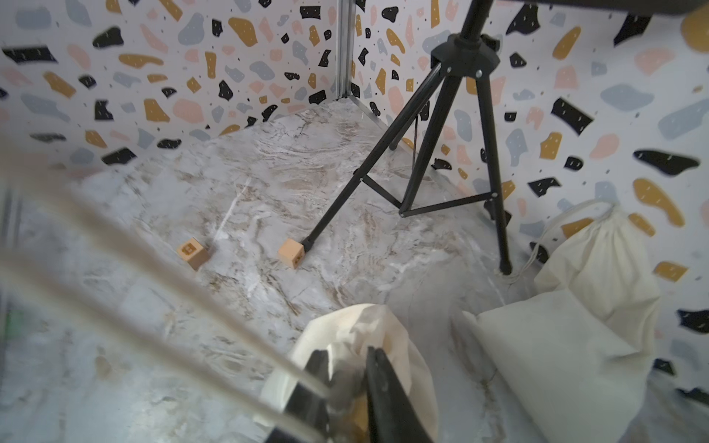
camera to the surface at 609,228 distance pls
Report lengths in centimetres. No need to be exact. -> 33 centimetres.
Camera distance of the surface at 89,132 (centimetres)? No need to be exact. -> 50 centimetres.
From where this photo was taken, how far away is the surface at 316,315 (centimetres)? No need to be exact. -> 36 centimetres.
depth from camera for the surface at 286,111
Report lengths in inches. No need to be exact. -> 28 inches.
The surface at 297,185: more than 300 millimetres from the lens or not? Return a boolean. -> True
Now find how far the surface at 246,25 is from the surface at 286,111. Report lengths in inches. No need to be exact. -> 8 inches.
